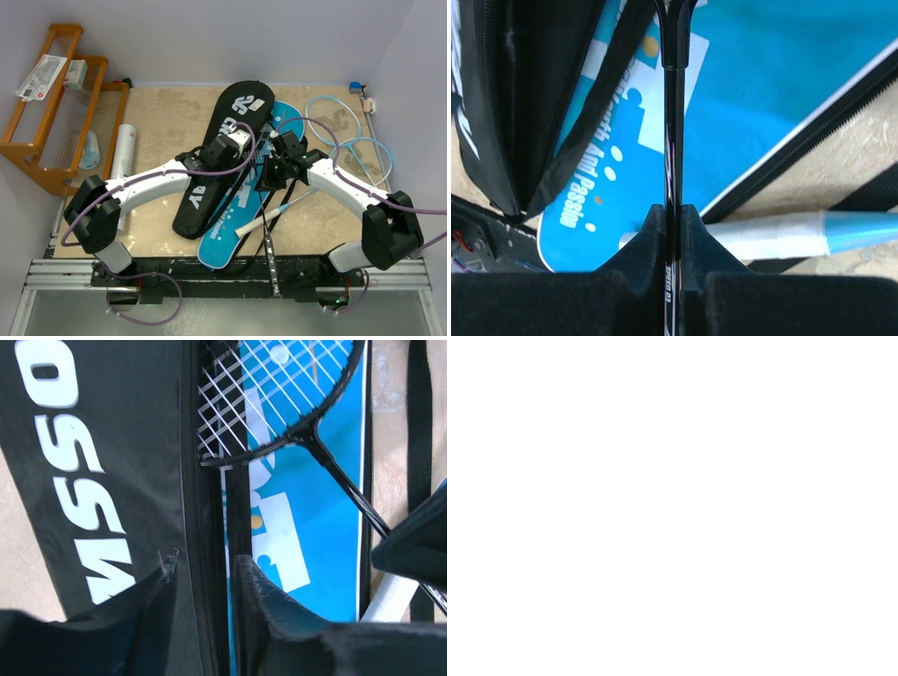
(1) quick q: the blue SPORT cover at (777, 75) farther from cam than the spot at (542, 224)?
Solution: No.
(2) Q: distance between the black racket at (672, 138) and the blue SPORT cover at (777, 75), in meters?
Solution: 0.081
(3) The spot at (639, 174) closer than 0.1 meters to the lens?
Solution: No.
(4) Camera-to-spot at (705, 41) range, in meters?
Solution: 0.177
